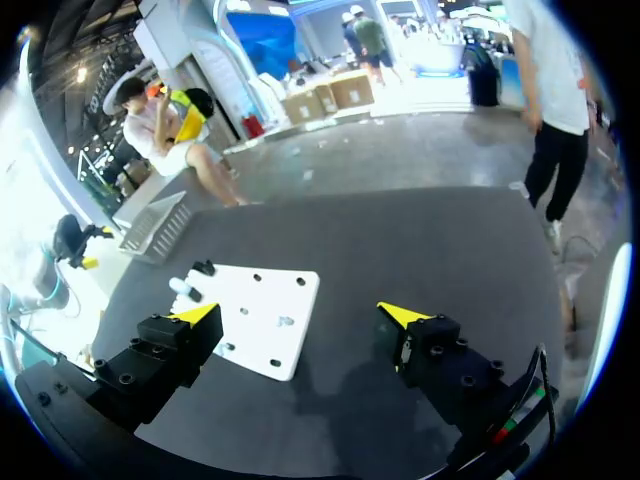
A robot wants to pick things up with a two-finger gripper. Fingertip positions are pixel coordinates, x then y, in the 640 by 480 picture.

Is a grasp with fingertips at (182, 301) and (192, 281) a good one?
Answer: Yes

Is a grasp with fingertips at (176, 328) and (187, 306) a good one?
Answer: No

